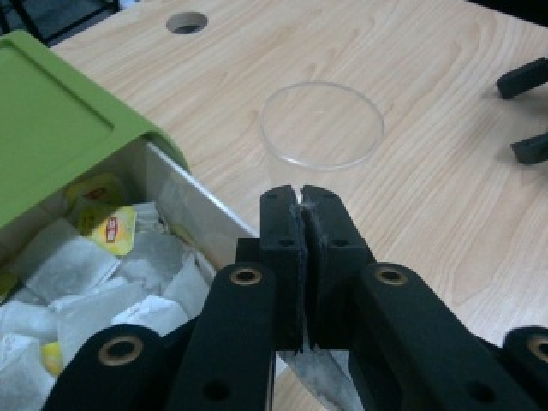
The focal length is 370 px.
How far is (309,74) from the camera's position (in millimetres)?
382

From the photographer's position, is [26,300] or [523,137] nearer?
[26,300]

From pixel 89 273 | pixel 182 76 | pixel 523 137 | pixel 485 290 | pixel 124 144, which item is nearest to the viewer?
pixel 124 144

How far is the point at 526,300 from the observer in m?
0.248

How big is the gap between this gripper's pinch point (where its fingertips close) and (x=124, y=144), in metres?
0.084

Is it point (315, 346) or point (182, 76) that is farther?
point (182, 76)

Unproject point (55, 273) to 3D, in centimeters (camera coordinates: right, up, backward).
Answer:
(-11.0, -3.4, -18.3)

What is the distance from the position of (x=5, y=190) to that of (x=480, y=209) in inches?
11.93

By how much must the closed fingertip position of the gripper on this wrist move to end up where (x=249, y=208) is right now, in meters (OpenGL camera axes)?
(-0.026, 0.006, -0.176)

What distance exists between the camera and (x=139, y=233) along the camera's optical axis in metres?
0.209

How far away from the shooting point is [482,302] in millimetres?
248

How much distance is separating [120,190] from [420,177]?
0.755 feet

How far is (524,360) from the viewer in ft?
0.186

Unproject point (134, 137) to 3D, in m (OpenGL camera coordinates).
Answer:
(-0.058, 0.028, -0.153)

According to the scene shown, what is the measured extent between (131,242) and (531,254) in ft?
0.885

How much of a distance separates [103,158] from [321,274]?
108mm

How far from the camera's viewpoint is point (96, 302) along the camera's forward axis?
0.167 meters

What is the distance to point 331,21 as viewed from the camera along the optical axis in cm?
43.5

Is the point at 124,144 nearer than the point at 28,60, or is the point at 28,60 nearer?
the point at 124,144

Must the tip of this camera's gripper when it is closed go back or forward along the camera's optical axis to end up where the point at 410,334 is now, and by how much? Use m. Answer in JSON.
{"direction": "back", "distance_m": 0.055}

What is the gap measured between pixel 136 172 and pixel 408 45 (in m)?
0.339

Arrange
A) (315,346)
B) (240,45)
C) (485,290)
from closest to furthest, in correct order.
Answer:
(315,346), (485,290), (240,45)

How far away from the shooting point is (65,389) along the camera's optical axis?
0.049m

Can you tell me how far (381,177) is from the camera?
30.9cm

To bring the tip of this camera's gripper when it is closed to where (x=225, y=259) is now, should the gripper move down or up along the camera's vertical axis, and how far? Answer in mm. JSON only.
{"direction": "down", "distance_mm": 20}

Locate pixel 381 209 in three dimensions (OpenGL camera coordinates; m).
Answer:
(0.083, -0.003, -0.291)

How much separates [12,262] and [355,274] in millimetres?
190
